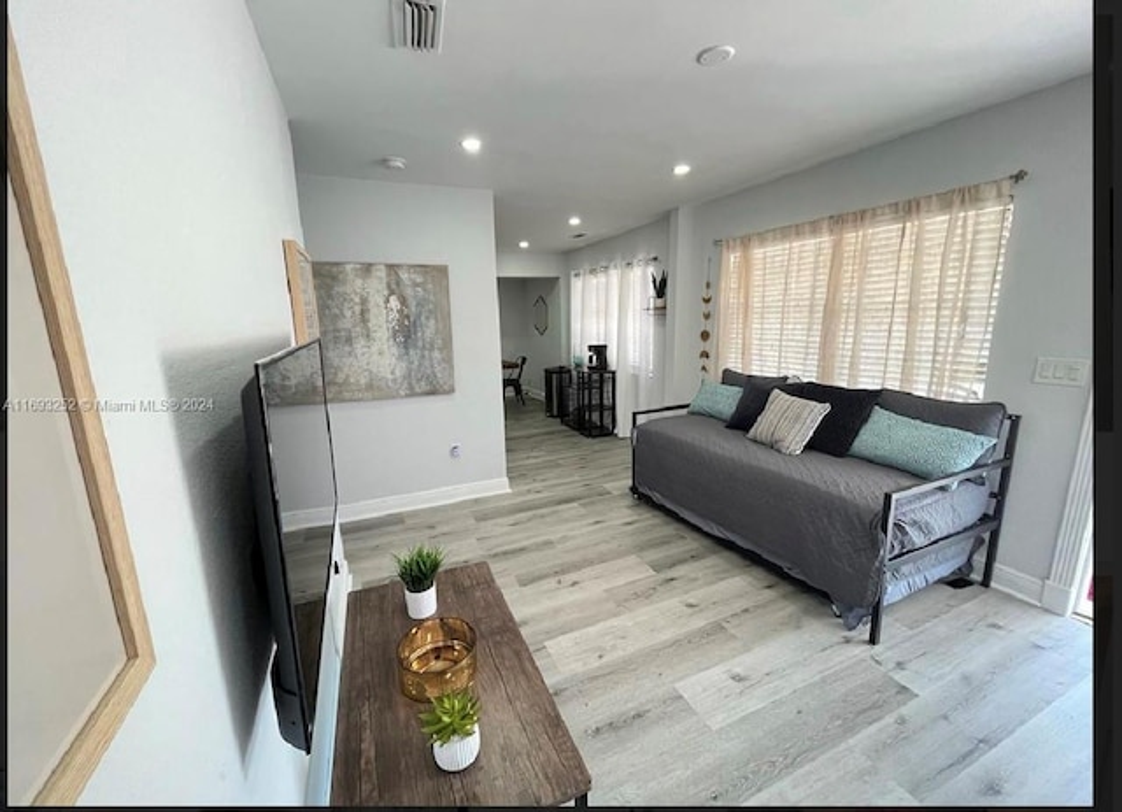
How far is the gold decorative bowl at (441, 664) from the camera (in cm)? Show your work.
Edges: (430, 618), (430, 701)
True size ≈ 22.0 cm
Size in the image = 701 - 618 = 83 px
Focal length ≈ 450 px
Depth = focal length · true size / size in the image = 450 · 22.0 / 83 = 119.3 cm
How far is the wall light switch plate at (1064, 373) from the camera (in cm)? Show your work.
Edges: (1033, 369), (1090, 373)
True size ≈ 26.3 cm
Size in the image = √((1090 - 1033)² + (373 - 369)²) = 57 px
Depth = focal length · true size / size in the image = 450 · 26.3 / 57 = 207.6 cm
